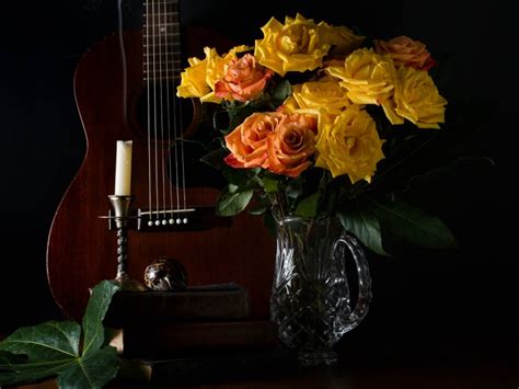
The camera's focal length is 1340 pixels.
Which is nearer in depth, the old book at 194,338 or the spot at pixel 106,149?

old book at 194,338

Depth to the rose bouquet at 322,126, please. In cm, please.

164.3

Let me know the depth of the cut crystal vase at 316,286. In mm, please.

1766

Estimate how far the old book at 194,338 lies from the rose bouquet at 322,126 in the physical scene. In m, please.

0.305

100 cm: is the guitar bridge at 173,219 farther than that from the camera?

yes

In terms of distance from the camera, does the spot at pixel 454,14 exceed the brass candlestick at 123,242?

yes

